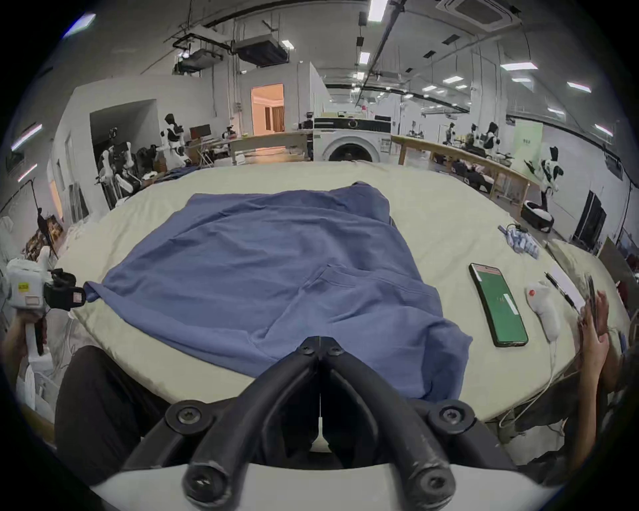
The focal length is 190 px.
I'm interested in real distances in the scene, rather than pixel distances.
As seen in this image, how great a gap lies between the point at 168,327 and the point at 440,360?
30.8 cm

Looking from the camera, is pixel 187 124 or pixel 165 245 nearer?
pixel 165 245

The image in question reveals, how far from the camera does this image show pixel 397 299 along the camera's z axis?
21.2cm

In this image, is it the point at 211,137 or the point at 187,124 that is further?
the point at 211,137

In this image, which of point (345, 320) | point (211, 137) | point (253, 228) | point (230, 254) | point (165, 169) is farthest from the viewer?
point (211, 137)

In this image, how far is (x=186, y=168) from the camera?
1.017 meters

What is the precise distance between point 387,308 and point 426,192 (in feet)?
1.817

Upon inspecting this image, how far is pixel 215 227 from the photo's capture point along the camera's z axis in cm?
34.2

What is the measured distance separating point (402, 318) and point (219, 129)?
266.16 inches

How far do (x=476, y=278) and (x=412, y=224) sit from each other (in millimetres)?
182

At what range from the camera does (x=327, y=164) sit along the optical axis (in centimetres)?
88.4

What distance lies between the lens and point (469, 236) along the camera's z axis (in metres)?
0.353

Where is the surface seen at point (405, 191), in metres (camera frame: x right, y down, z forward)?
(0.282, -0.209, 0.556)

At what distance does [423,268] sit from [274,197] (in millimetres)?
358

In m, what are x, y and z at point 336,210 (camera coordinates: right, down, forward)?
(0.032, -0.086, 0.355)

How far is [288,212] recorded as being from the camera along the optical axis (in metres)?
0.388

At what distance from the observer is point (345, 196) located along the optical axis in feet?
1.249

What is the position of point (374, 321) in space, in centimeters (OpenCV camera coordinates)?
(5.9, 7.1, 19.0)

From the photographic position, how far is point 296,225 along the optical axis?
0.338m

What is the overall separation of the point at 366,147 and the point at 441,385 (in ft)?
4.851

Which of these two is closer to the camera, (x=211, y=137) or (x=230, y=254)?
(x=230, y=254)

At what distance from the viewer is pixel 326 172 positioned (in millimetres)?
727

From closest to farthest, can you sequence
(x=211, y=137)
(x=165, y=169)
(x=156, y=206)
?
(x=156, y=206) < (x=165, y=169) < (x=211, y=137)
